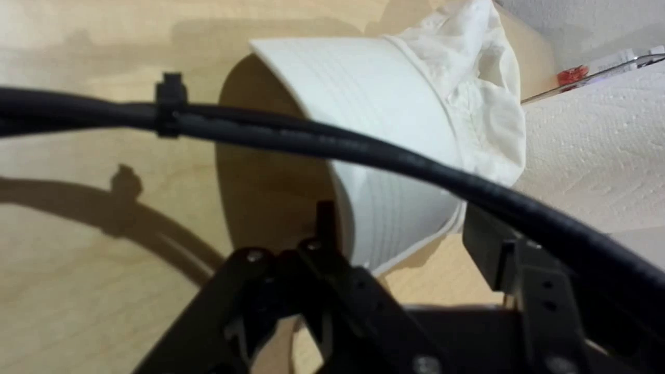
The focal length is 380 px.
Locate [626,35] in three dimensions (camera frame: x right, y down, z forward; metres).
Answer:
(0.697, -0.364, 0.909)

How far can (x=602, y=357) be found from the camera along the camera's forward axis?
76 mm

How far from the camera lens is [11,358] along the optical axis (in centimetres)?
8.6

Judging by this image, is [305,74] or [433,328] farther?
[305,74]

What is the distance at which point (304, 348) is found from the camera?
15.1 cm

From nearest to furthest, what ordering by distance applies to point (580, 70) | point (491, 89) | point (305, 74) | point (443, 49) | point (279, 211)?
point (305, 74), point (279, 211), point (443, 49), point (491, 89), point (580, 70)

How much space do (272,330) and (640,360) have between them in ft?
0.338

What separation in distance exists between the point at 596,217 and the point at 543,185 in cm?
5.4

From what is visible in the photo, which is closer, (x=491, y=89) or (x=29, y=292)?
(x=29, y=292)

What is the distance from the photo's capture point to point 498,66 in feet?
0.848

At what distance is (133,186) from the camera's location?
0.115 meters

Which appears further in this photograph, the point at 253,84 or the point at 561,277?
the point at 253,84

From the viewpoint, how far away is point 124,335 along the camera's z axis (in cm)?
10.5

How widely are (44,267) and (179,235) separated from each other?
3.6 cm

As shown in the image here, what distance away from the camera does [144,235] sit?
114 mm

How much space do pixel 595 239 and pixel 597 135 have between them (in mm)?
313

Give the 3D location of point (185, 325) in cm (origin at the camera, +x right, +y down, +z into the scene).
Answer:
(-3.4, 3.2, 8.8)

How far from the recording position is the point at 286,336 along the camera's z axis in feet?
0.481

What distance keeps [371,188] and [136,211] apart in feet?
0.231

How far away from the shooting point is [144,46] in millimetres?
128

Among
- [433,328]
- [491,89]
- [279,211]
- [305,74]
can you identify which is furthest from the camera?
[491,89]

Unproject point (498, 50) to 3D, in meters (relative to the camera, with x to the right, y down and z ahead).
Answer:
(0.112, -0.094, 0.261)
